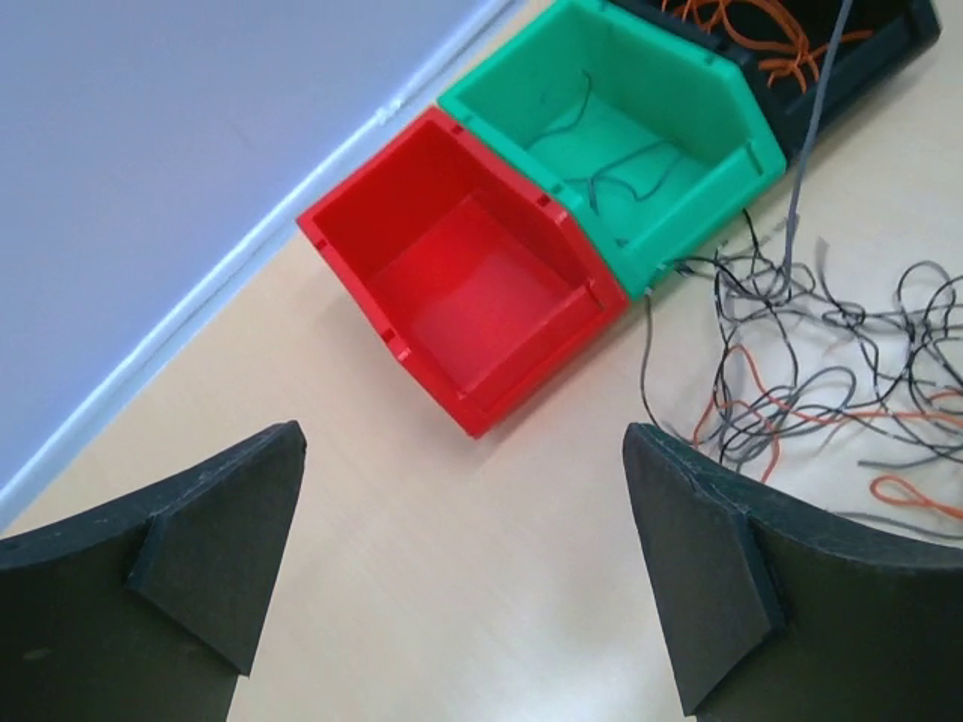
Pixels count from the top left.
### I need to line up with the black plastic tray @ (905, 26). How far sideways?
24.6 centimeters right.

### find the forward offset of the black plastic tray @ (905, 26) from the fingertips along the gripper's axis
Approx. 27.9 centimeters.

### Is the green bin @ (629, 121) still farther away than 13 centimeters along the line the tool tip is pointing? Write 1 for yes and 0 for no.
1

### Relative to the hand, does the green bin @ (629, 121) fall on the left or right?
Right.

